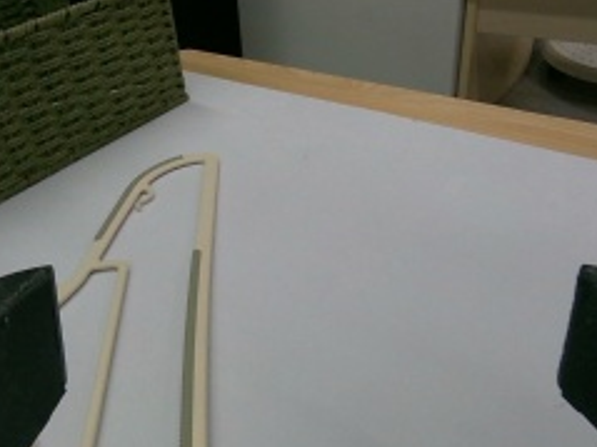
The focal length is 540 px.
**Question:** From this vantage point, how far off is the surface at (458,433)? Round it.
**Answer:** around 9 inches

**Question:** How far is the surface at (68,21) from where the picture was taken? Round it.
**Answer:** around 17 inches

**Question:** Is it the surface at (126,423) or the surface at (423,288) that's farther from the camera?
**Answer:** the surface at (423,288)

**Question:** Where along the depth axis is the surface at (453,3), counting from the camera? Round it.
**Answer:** around 56 inches

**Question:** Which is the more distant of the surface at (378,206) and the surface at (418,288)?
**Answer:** the surface at (378,206)

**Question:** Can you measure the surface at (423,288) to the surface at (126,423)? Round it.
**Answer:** around 7 inches

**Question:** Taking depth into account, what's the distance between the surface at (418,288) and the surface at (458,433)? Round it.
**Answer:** around 4 inches

